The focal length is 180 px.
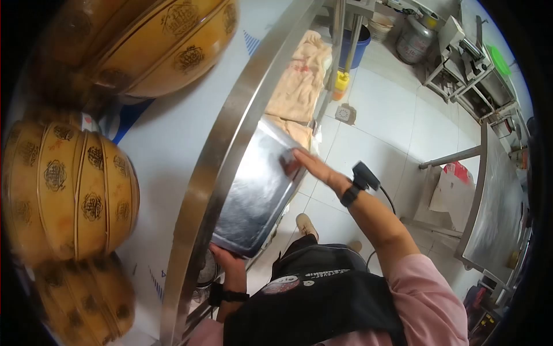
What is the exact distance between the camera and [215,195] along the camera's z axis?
19.7 cm

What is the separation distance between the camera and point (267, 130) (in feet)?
1.506

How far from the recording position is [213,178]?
184 millimetres

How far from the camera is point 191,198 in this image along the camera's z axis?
0.609 feet

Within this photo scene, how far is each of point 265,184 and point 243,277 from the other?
0.245 m

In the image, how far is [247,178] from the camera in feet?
1.421

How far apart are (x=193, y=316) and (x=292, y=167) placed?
1.651 feet

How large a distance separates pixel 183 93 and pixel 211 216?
166 mm

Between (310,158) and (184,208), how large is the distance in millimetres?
284

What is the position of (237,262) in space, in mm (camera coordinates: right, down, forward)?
(-82, 207, 392)

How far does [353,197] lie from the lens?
32.8 centimetres

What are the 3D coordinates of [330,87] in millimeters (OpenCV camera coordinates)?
(380, -576, 986)

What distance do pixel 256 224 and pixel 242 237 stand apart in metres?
0.051

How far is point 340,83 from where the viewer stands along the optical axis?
978 mm

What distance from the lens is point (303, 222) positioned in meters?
1.160

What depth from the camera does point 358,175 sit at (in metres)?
0.339

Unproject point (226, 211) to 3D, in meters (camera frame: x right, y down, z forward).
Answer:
(-0.110, 0.083, 0.423)
